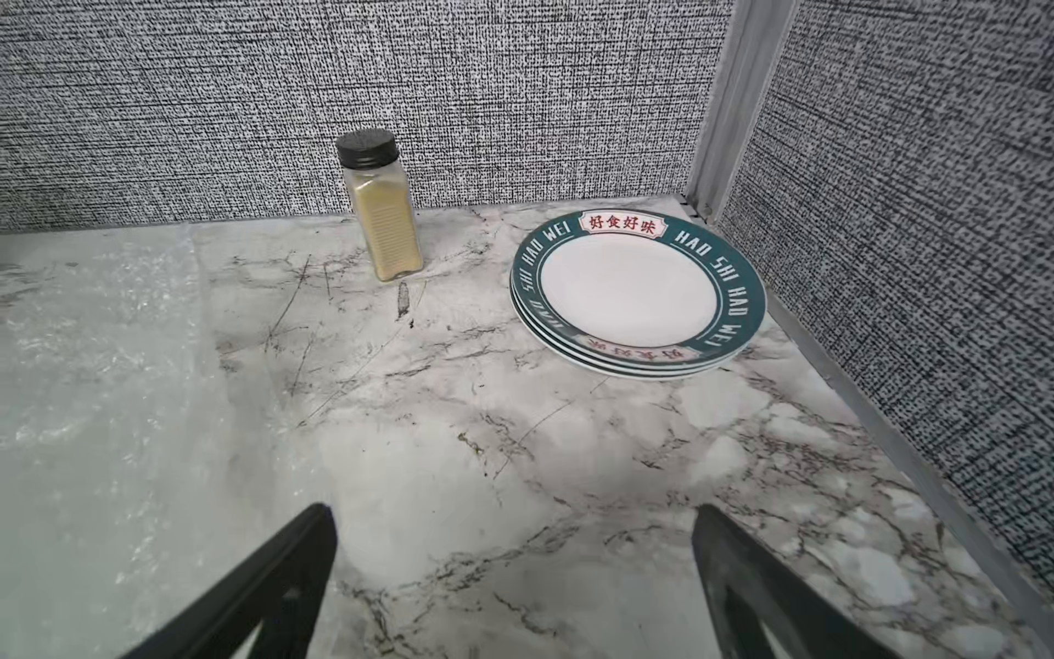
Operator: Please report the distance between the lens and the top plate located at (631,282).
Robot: 0.314 m
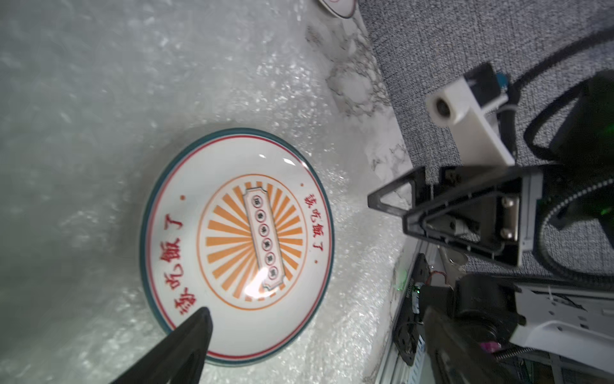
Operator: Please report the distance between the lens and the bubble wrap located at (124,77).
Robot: 0.143 m
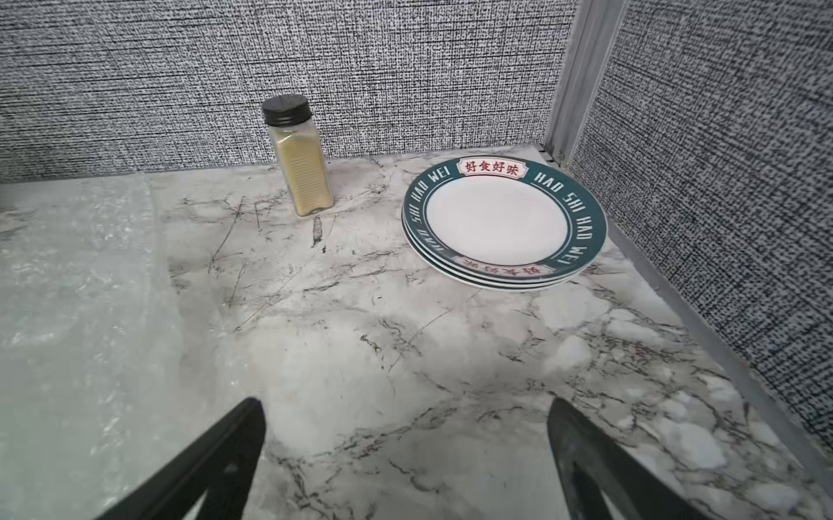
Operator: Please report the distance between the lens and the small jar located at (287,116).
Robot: 0.262 m
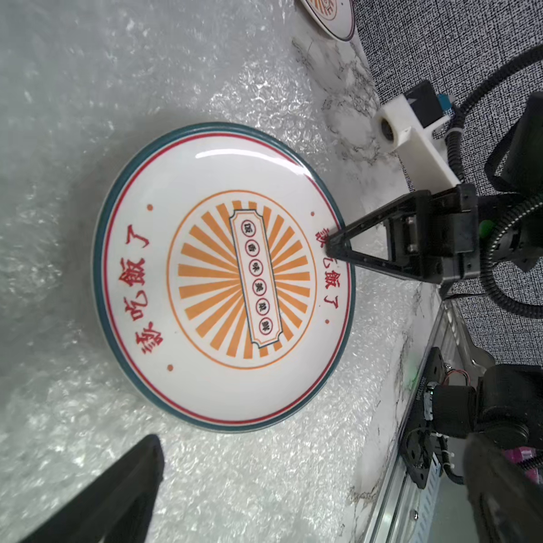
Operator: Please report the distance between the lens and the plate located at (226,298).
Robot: 0.205 m
